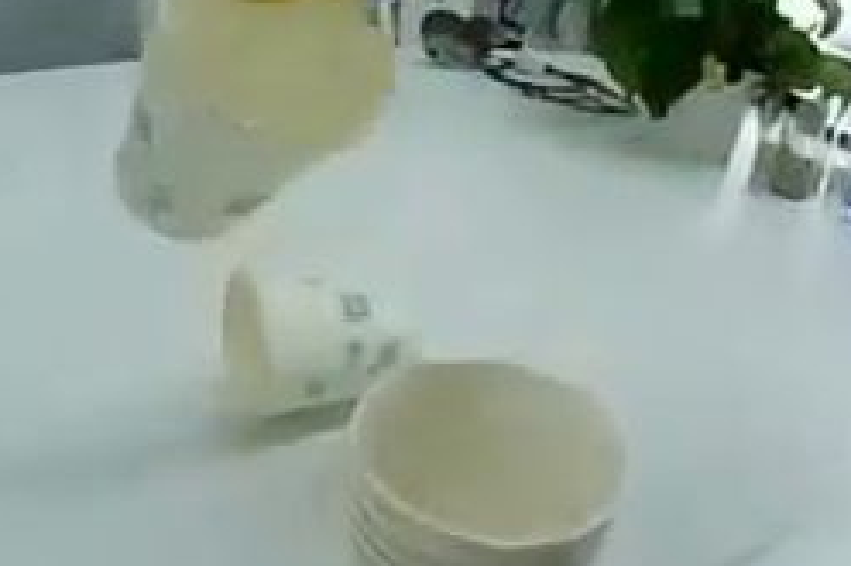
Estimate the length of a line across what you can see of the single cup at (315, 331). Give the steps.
Physical size ≈ 5.9 cm
Edge pixels: (315, 279), (315, 409)
Apparent size = 409 - 279 = 130 px
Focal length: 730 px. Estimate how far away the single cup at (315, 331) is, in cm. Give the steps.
Depth = focal length * physical size / apparent size = 730 * 5.9 / 130 = 33.1 cm
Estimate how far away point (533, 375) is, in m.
0.204
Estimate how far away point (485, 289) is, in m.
0.487
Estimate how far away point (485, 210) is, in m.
0.612
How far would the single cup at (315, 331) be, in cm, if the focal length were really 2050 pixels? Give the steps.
Depth = focal length * physical size / apparent size = 2050 * 5.9 / 130 = 93.0 cm
